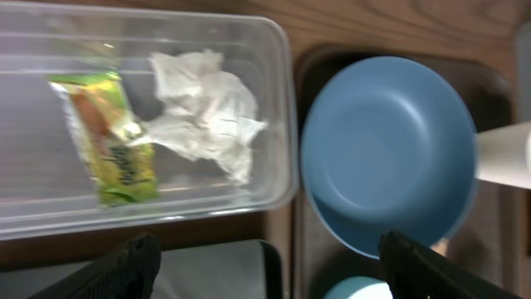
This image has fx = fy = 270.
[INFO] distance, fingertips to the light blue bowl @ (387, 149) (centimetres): 26.7
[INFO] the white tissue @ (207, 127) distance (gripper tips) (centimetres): 16.2
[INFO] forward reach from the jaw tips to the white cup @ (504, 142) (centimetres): 19.1
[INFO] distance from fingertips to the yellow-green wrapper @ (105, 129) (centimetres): 18.0
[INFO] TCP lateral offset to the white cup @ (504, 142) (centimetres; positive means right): 25.5
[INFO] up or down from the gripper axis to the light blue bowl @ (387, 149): down
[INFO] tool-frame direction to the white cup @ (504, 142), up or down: down
